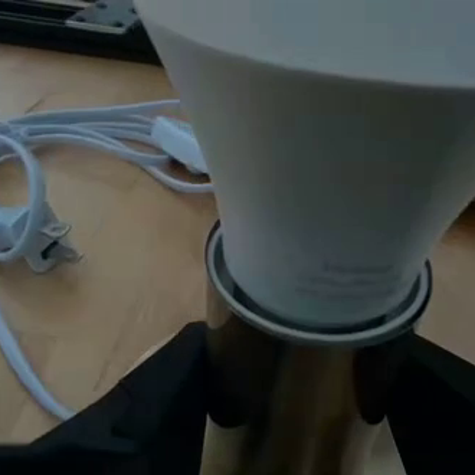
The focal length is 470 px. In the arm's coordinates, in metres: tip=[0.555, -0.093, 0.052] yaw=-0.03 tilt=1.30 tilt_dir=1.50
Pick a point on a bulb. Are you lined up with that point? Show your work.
Bulb: pixel (366, 102)
Spot straight below the gripper: (263, 451)
Error right in the picture ≈ -0.009 m (measured in the arm's xy plane; from this camera angle, the point appears right of the landing spot)
Error up in the picture ≈ -0.034 m (measured in the arm's xy plane; from this camera angle, the point appears above the landing spot)
Picture right, in the arm's axes = (cos(yaw), sin(yaw)) = (cos(-0.03), sin(-0.03)) = (1.000, -0.030)
Picture up, in the arm's axes = (-sin(yaw), cos(yaw)) = (0.030, 1.000)
Move = error right × picture right + error up × picture up = -0.009 × (1.000, -0.030) + (-0.034) × (0.030, 1.000) = (-0.010, -0.034) m
Goal = tip + move = (0.555, -0.093) + (-0.010, -0.034) = (0.545, -0.127) m
Distance to move = √((-0.010)² + (-0.034)²) = 0.035 m
Lined up (within 0.02 m)? 0.035 ≥ 0.02, so no
